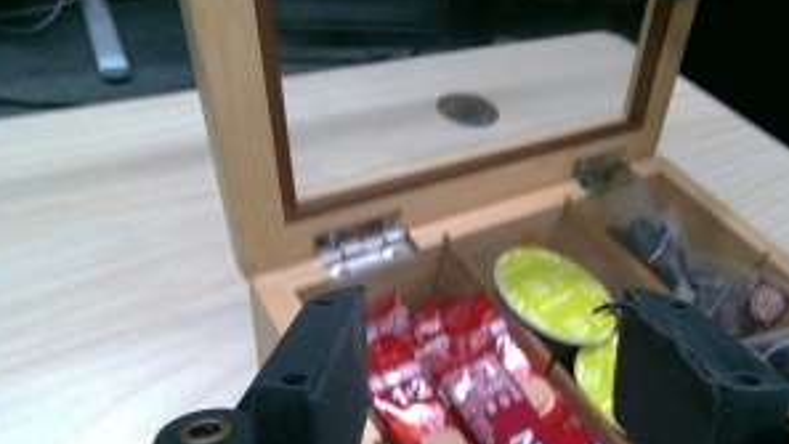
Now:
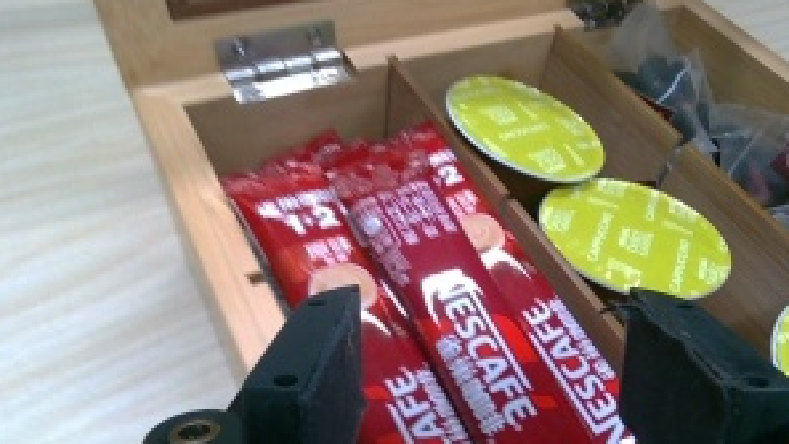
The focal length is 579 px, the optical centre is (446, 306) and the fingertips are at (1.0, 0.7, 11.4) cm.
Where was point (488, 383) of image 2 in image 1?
out of view
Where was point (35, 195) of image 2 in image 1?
[126, 335]
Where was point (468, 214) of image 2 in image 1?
[525, 378]
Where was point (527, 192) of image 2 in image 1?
[564, 354]
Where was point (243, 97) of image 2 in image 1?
[332, 275]
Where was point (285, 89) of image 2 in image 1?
[364, 266]
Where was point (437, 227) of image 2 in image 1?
[508, 396]
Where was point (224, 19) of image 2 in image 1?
[322, 218]
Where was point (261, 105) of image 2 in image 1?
[347, 280]
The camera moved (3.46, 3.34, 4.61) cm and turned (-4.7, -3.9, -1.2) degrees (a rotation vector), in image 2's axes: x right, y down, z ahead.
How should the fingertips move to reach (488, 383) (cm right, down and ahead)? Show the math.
Same point in image 1: out of view, so can't triangulate
Depth ≈ 12.0 cm
Right of the camera = (x - centre x) · depth / focal length = (488 - 446) · 12.0 / 579 = 0.9 cm
Down from the camera = (y - centre y) · depth / focal length = (383 - 306) · 12.0 / 579 = 1.6 cm
From the fingertips = (right, down, depth) - fingertips = (0.9, 1.6, 12.0) - (1.0, 0.7, 11.4) = (-0.1, 0.9, 0.6) cm
Between the fingers? maybe
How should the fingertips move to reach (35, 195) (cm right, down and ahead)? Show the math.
Same point in image 1: (126, 335)
Lens distortion: small
With the camera's turn undone = (126, 335) rotated by (4.7, 3.9, 1.2) degrees = (176, 281)
Shift in x = 176 - 35 = 141 px
Pixels from centre = 176 - 446 = -270 px
Depth = (focal length · move right - pixels from centre · move ahead) / shift = (579 · 3.46 - (-270) · 4.61) / 141 = (2003.34 - (-1244.7)) / 141 = 3248.04 / 141 = 23.0 cm
Right of the camera ≈ -16.5 cm
Down from the camera ≈ -4.5 cm
From the fingertips = (right, down, depth) - fingertips = (-16.5, -4.5, 23.0) - (1.0, 0.7, 11.4) = (-17.5, -5.2, 11.6) cm
Between the fingers? no
